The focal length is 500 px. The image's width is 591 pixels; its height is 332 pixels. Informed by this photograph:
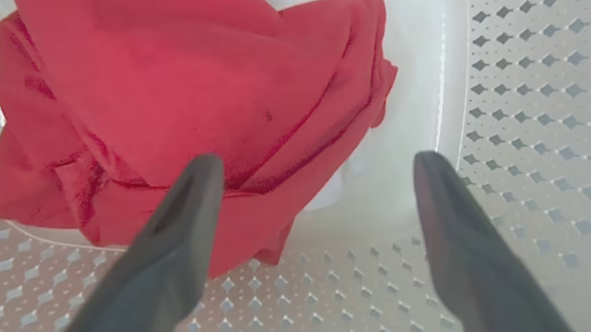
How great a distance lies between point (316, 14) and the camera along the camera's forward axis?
8.59 inches

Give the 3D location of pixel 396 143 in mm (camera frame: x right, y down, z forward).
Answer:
(57, -13, 280)

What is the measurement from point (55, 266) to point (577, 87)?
0.772 feet

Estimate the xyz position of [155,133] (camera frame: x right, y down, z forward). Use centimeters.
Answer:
(-5.3, -1.2, 18.9)

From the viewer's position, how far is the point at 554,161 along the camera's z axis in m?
0.21

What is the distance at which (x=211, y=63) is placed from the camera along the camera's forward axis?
0.611ft

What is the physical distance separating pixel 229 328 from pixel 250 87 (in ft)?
0.34

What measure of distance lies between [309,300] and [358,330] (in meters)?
0.03

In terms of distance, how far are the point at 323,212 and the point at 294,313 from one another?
0.07 metres

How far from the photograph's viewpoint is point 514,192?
23.1cm

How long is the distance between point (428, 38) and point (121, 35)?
0.552ft

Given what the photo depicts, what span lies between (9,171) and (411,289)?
0.19m

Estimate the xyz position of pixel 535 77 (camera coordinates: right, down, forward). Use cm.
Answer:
(11.1, -4.1, 22.0)

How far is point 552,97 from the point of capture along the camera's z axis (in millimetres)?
210

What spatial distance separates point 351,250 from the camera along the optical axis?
0.922ft

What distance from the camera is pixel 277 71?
0.639 feet

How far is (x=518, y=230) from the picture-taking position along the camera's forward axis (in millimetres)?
221

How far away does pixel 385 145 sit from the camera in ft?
0.92
